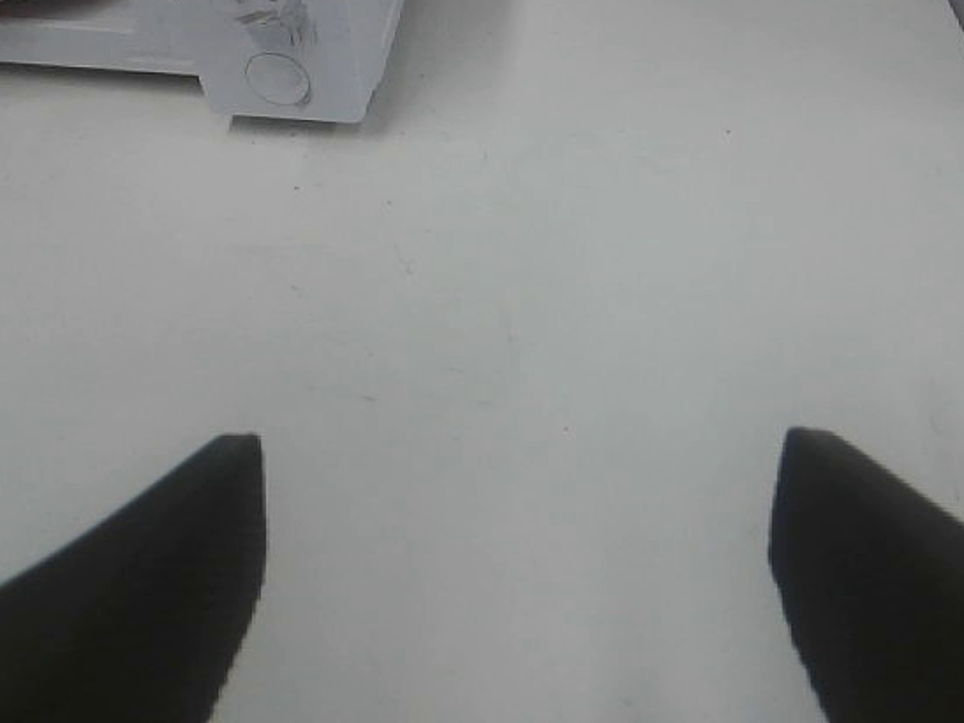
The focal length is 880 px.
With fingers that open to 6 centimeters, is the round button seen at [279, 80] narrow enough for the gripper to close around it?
Yes
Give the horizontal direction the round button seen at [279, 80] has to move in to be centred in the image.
Right
